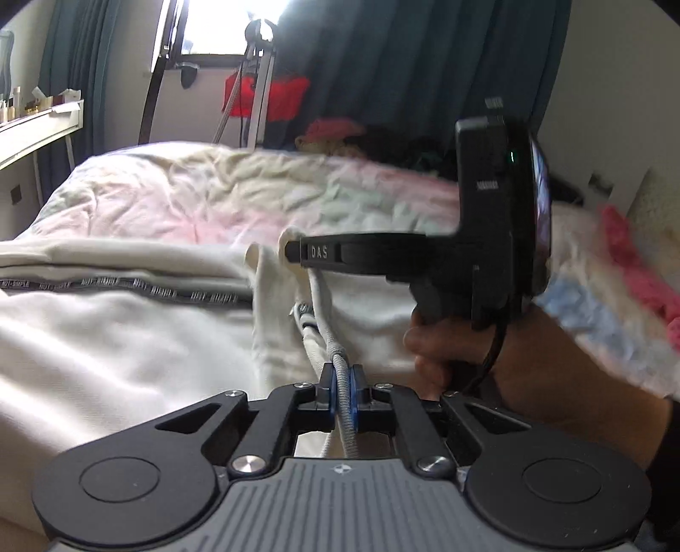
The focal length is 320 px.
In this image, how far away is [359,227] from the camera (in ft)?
1.645

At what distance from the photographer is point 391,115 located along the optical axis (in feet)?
5.264

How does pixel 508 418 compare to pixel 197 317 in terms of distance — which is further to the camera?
pixel 197 317

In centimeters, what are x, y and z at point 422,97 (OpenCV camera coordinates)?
(46.4, -116.4, 155.6)

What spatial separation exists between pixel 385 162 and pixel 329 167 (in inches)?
32.22

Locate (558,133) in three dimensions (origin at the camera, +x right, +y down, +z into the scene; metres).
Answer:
(1.466, -1.097, 1.576)

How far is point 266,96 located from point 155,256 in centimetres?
108.5

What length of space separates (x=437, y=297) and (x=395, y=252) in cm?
4.1

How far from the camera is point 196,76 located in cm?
131.1

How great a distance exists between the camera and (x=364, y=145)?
1385mm

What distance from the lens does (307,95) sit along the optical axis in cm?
147.0

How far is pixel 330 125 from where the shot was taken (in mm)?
1416

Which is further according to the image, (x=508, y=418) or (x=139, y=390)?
(x=139, y=390)

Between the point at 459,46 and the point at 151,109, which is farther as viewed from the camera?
the point at 459,46

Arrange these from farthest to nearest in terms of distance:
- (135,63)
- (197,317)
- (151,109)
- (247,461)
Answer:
(135,63)
(151,109)
(197,317)
(247,461)

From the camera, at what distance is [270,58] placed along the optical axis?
3.055 feet

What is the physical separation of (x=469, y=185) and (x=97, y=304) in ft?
0.936

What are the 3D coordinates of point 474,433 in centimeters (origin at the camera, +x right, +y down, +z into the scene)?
(3.3, 3.5, 7.0)

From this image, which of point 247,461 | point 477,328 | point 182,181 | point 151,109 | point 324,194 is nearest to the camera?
point 247,461

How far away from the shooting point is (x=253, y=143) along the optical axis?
1101 mm

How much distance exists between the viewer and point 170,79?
4.204 ft

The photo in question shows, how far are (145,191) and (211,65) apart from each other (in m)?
1.531

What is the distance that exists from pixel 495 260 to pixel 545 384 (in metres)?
0.074
